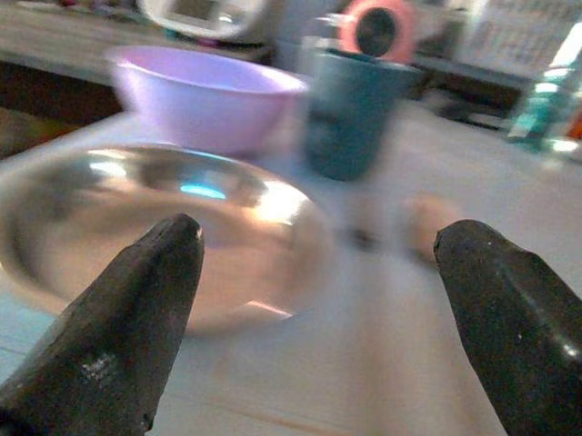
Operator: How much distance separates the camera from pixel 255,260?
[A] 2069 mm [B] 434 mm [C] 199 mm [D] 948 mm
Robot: C
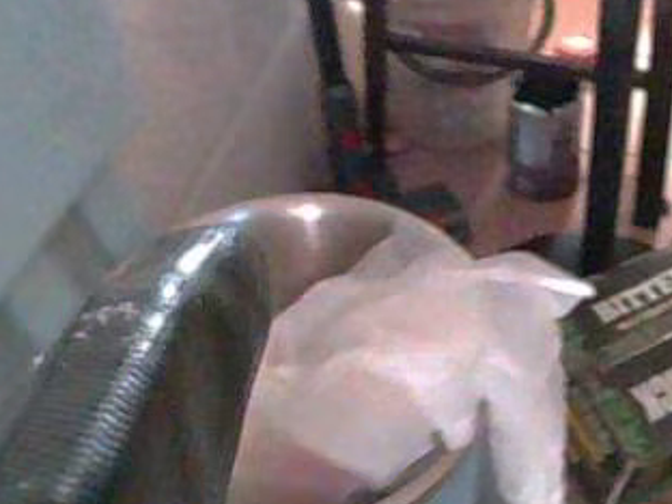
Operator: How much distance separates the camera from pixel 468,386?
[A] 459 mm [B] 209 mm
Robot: A
